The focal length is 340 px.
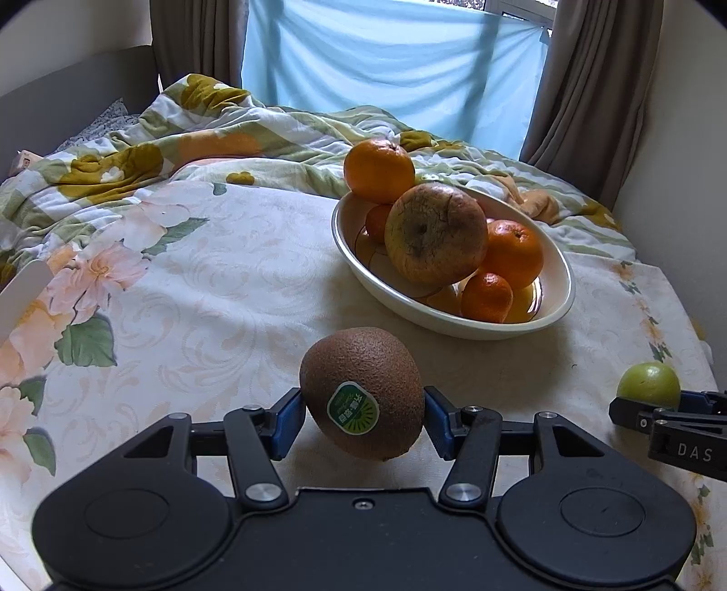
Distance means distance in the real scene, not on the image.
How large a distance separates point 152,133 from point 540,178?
1.279 metres

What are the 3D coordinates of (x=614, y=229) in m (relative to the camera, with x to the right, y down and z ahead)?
(0.774, -0.271, 0.808)

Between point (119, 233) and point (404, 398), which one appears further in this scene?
point (119, 233)

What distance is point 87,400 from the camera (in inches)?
5.93

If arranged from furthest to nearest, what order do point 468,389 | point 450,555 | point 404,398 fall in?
1. point 468,389
2. point 404,398
3. point 450,555

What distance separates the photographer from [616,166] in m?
0.964

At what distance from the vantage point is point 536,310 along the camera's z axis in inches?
9.14

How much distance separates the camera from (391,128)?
3.297 feet

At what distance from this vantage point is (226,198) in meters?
0.314

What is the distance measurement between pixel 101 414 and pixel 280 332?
12.6cm

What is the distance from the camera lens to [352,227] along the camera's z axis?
264 millimetres

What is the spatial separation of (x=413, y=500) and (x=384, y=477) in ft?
0.333

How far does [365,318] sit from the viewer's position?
22.2 centimetres

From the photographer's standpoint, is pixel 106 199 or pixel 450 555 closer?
pixel 450 555

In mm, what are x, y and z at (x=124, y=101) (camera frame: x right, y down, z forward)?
(-1003, -906, 931)

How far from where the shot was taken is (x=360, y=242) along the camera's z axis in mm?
265

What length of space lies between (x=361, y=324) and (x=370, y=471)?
0.095 metres

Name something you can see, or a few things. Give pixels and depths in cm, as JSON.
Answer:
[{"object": "bowl", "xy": [455, 318], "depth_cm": 18.3}, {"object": "floral cloth", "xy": [205, 291], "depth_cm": 22.3}, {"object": "kiwi", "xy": [362, 392], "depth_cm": 11.9}]
